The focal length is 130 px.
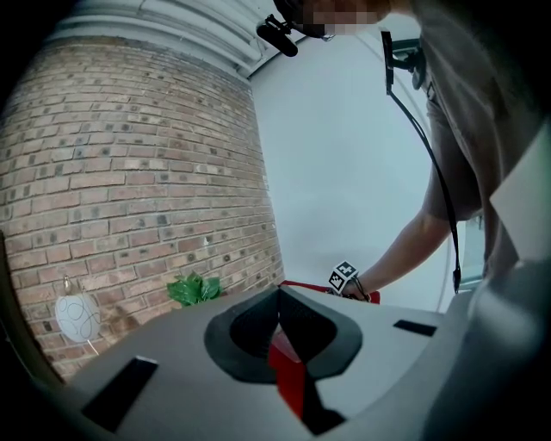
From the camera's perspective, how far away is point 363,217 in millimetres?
624

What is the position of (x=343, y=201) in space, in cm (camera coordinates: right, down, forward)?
(39.0, -11.0, 68.1)

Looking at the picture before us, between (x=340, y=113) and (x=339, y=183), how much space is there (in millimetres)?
447

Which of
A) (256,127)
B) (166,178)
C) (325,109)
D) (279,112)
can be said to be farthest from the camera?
(256,127)

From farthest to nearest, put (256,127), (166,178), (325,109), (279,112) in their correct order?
(256,127)
(279,112)
(325,109)
(166,178)

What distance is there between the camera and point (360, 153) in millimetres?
586

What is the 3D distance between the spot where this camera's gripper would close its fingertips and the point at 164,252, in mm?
548

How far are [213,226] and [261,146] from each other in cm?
76.6

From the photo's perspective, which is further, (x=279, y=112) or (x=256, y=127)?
(x=256, y=127)

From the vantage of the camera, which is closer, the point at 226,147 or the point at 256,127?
the point at 226,147

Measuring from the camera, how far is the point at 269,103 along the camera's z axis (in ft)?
2.900

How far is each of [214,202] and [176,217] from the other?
0.205m

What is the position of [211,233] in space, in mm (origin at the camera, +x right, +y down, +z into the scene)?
(-308, 61, 593)

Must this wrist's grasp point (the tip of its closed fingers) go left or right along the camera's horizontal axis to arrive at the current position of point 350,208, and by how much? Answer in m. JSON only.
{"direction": "right", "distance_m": 0.414}

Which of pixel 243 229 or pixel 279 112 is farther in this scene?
pixel 279 112

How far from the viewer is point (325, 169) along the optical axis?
0.720m

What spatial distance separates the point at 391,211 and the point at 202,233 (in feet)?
3.063

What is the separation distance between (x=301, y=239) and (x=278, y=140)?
747 millimetres

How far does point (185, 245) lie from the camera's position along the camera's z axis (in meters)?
0.491

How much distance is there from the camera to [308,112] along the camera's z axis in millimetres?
712

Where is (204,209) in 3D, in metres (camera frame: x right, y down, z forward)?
(-0.338, -0.056, 0.579)

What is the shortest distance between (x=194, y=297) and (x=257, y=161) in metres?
0.919

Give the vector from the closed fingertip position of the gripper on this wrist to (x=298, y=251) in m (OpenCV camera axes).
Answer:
(0.157, 0.157, 0.787)

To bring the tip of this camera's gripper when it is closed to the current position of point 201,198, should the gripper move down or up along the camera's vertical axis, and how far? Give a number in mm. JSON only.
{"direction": "up", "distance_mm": 164}

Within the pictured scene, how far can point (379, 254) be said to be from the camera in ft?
1.918

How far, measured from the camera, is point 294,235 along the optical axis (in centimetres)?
90.5

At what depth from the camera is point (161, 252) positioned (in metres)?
0.409
